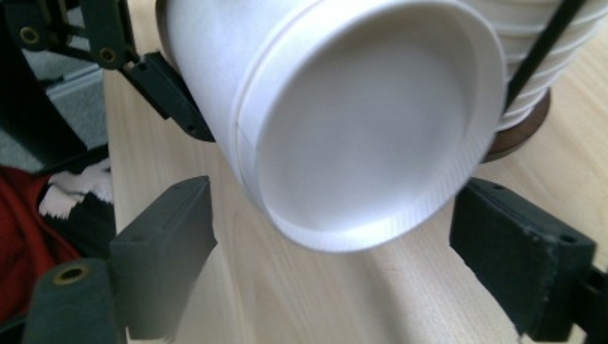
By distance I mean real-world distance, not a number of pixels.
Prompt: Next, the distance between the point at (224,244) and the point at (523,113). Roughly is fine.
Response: Roughly 7 in

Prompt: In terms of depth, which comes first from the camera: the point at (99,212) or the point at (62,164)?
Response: The point at (99,212)

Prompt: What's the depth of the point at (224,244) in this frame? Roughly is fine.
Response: Roughly 7 in

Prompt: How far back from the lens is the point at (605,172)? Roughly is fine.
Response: Roughly 7 in

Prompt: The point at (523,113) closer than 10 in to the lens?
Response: Yep

